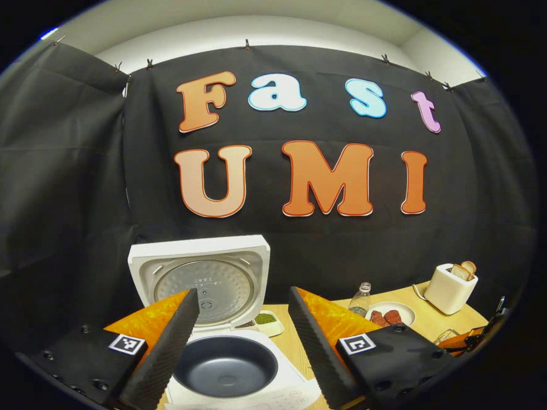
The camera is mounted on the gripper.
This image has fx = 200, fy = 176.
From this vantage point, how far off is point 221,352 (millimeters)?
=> ~324 mm.
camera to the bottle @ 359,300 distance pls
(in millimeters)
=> ~428 mm.
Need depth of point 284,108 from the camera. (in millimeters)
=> ~678 mm.
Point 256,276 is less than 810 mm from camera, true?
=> Yes.
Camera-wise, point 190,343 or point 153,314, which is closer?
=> Point 153,314.
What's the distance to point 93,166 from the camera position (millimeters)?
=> ~539 mm.
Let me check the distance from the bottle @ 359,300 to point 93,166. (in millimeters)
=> ~1060 mm.
